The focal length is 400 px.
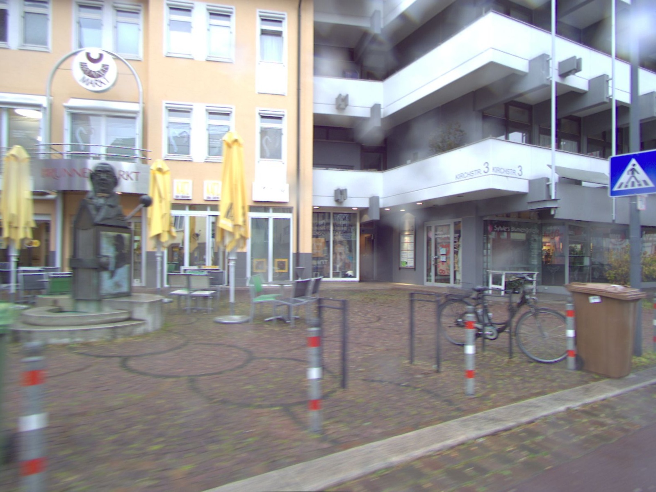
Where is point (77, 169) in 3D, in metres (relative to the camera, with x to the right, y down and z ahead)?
(-7.73, -2.27, 12.08)

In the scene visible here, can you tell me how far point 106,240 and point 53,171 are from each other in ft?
25.0

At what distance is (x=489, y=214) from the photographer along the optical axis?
14.3m

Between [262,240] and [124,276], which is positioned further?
[262,240]

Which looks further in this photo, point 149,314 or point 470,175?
point 470,175

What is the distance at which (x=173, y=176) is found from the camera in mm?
13898

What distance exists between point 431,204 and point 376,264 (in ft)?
15.9

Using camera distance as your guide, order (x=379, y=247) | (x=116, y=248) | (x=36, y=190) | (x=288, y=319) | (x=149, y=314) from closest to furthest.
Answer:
(x=149, y=314), (x=116, y=248), (x=288, y=319), (x=36, y=190), (x=379, y=247)

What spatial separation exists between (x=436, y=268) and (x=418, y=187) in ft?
10.9

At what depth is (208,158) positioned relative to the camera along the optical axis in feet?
46.6

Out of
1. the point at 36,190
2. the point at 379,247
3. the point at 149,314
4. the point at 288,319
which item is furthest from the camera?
the point at 379,247

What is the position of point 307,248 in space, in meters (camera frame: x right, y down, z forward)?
(-0.78, 0.08, 15.00)

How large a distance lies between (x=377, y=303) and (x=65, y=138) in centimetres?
1153

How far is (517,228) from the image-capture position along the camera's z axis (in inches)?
633

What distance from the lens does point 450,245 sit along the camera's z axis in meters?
15.0

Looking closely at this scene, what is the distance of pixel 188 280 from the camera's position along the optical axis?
8549 millimetres

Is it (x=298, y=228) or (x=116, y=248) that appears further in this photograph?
(x=298, y=228)

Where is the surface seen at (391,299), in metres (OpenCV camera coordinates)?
(1.70, 1.39, 11.02)

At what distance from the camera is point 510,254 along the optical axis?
591 inches

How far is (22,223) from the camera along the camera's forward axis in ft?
28.9

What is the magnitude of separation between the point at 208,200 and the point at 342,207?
5.76m

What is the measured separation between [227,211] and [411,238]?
10.9 meters

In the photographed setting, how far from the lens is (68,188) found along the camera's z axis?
13.5m
